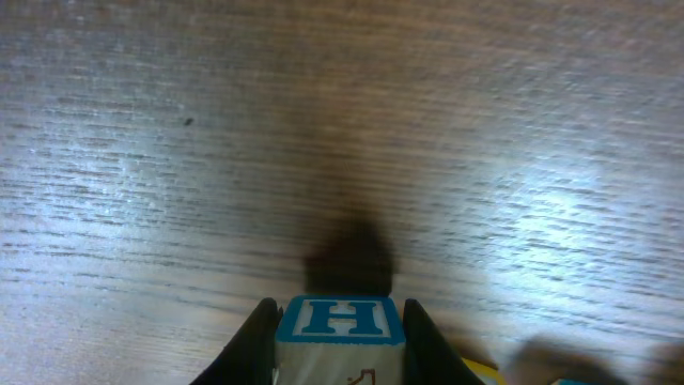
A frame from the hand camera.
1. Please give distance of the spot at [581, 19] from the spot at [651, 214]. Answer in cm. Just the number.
5.3
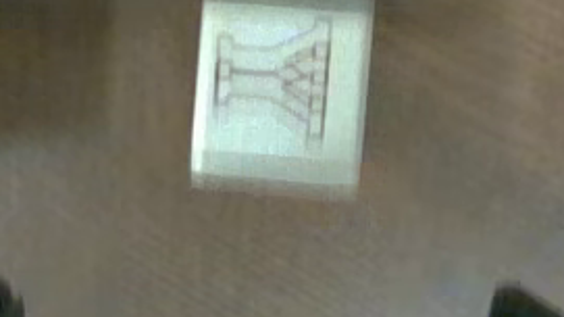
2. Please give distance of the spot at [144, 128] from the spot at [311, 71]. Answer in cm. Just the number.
4.7
